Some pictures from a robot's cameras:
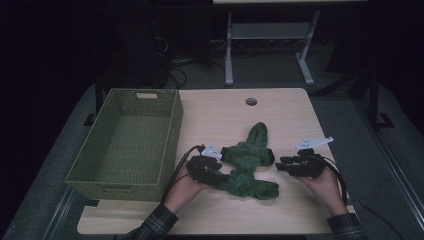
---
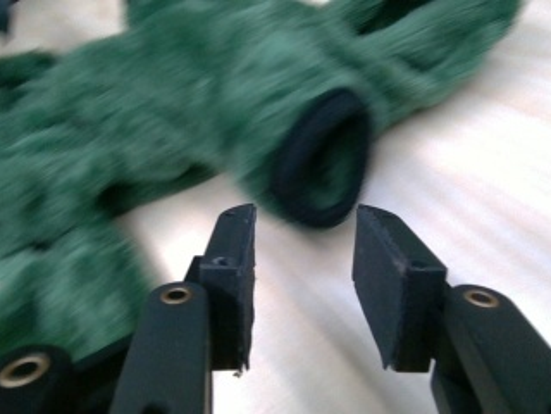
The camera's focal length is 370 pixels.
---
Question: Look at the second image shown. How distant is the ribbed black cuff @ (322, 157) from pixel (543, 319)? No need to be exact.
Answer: Around 9 cm.

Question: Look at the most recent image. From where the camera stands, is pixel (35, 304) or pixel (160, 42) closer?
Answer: Pixel (35, 304).

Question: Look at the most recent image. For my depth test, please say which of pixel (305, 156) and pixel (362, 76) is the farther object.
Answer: Pixel (362, 76).

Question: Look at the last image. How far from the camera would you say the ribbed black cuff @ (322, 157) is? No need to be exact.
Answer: Around 14 cm.

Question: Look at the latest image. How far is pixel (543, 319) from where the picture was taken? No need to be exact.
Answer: Around 13 cm.

